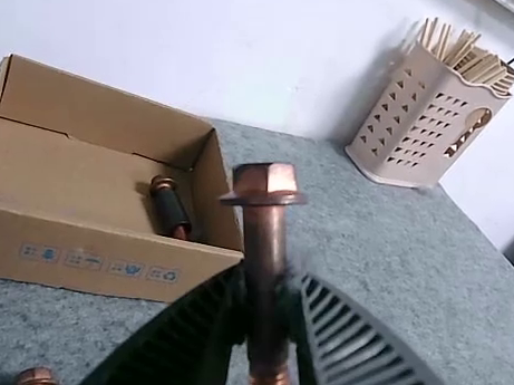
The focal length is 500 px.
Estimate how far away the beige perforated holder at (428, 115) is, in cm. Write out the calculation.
Physical size ≈ 15.4 cm
Edge pixels: (388, 184), (458, 75)
Apparent size = √((458 − 388)² + (184 − 75)²) = 130 px
Depth = focal length × physical size / apparent size = 500 × 15.4 / 130 = 59.2 cm
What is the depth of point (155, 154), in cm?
41.2
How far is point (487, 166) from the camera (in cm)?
86.6
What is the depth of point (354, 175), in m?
0.61
